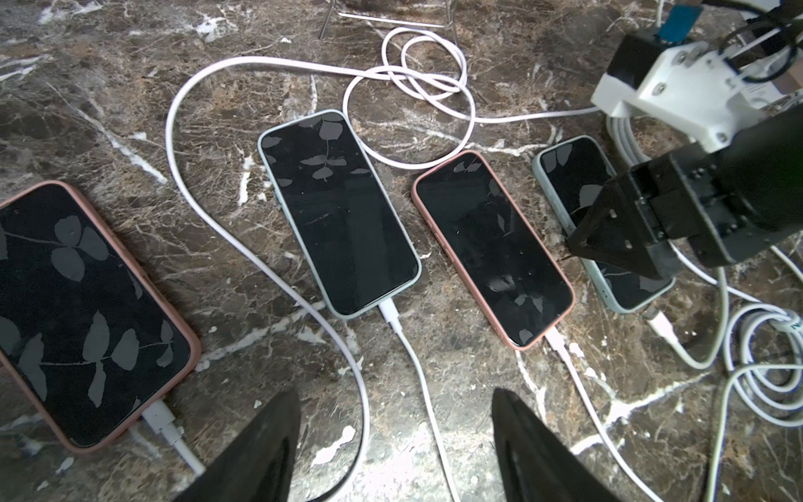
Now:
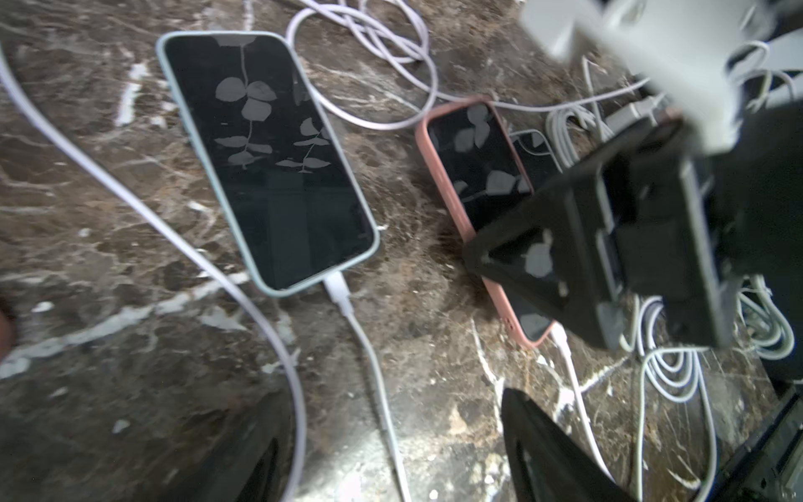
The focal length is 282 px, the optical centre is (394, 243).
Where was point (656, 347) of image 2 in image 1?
[756, 361]
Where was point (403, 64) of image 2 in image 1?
[442, 100]
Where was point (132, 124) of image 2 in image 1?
[247, 202]
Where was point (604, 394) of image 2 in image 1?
[672, 411]
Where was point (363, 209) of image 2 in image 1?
[408, 243]
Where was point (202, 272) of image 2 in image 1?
[295, 303]
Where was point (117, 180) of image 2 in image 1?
[241, 243]
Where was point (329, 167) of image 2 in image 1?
[379, 212]
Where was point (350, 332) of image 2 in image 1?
[401, 345]
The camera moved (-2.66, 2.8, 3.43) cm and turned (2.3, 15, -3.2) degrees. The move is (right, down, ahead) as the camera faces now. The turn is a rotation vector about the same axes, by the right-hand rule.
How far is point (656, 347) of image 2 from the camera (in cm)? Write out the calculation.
Same point in image 1: (756, 361)
Lens distortion: small
Without the rotation = (756, 361) rotated by (-2.3, -15, 3.2) degrees = (606, 360)
Disparity in x = 606 - 656 = -50 px
Pixels from centre = 606 - 394 = 212 px
Depth = (focal length · move right - pixels from centre · move ahead) / disparity = (282 · (-2.66) - 212 · 3.43) / (-50) = (-750.12 - 727.16) / (-50) = -1477.28 / (-50) = 29.5 cm
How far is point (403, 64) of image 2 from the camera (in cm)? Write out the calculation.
Same point in image 1: (442, 100)
Lens distortion: small, but non-square pixels can throw off triangulation
Depth ≈ 24.6 cm
